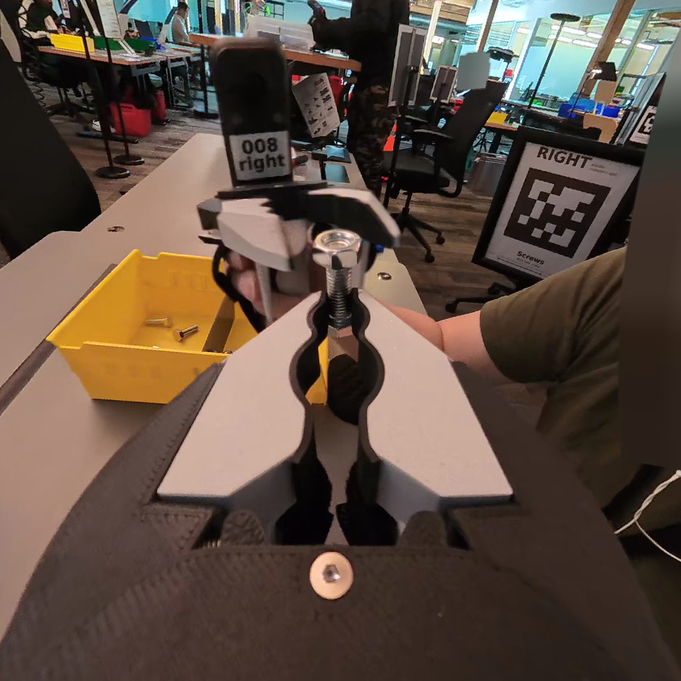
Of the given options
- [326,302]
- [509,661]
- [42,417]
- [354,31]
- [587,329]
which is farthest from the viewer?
[354,31]

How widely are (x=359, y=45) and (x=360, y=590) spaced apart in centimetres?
223.7

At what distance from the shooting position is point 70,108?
147.67 inches

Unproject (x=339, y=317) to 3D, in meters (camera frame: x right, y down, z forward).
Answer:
(0.000, -0.009, 0.135)

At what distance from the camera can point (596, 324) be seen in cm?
34.7

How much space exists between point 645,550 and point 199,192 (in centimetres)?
123.4

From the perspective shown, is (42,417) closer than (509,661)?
No

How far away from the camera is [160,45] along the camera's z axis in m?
4.475

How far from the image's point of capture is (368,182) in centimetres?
221.5

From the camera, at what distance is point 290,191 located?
21.8cm

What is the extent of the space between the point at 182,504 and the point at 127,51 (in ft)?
16.490

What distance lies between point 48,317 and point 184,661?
650 millimetres

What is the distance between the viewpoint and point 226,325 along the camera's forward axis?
53.7 cm

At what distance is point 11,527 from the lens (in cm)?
32.6

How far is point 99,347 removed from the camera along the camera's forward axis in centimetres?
37.1

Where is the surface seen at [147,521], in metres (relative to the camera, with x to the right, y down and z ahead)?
(-0.033, 0.030, 0.062)

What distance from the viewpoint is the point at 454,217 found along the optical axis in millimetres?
3296

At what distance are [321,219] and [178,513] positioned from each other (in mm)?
167

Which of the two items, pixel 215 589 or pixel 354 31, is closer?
pixel 215 589

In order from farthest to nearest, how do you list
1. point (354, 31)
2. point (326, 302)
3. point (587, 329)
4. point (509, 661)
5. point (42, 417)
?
1. point (354, 31)
2. point (42, 417)
3. point (587, 329)
4. point (326, 302)
5. point (509, 661)

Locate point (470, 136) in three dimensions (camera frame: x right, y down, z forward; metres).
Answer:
(0.768, -1.215, 2.060)

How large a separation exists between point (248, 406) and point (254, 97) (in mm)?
216
